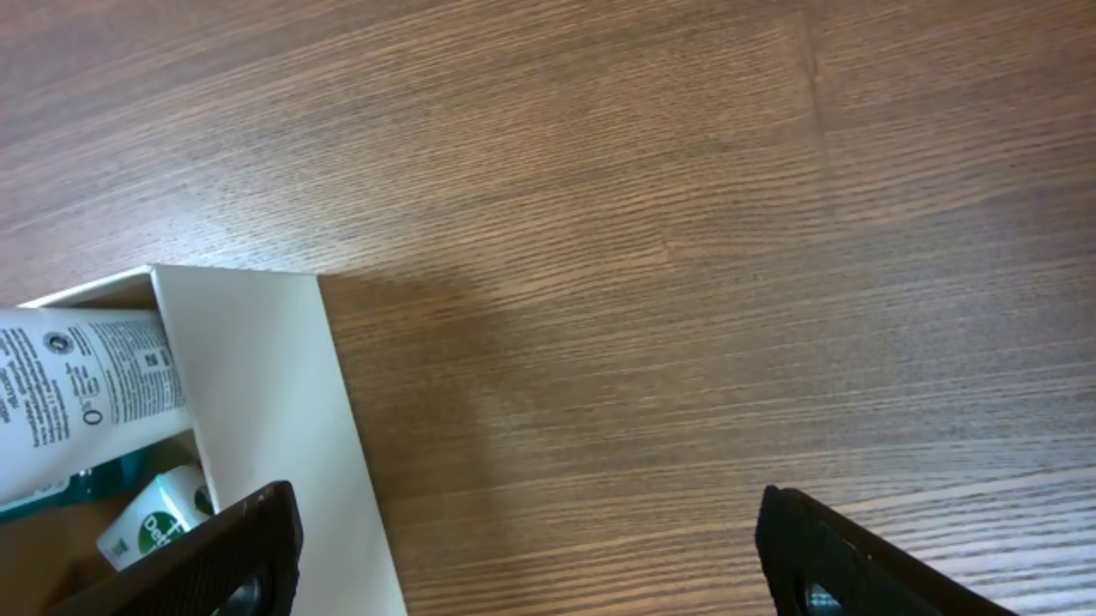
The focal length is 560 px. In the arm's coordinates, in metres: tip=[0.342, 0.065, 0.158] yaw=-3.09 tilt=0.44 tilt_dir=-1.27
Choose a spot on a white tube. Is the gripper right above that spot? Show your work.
White tube: at (89, 377)
Going straight down, the gripper lands at: (585, 378)
Gap right in the picture ≈ -0.154 m
Gap up in the picture ≈ 0.011 m
Picture right, in the arm's axes = (cos(yaw), sin(yaw)) = (cos(-3.09), sin(-3.09)) = (-0.999, -0.052)
Picture up, in the arm's axes = (-sin(yaw), cos(yaw)) = (0.052, -0.999)
Move = gap right · picture right + gap up · picture up = -0.154 · (-0.999, -0.052) + 0.011 · (0.052, -0.999) = (0.154, -0.003) m
Target = tip + move = (0.342, 0.065) + (0.154, -0.003) = (0.496, 0.062) m
Distance to move = √(0.154² + (-0.003)²) = 0.154 m
Lined up (within 0.02 m)? 0.154 ≥ 0.02, so no
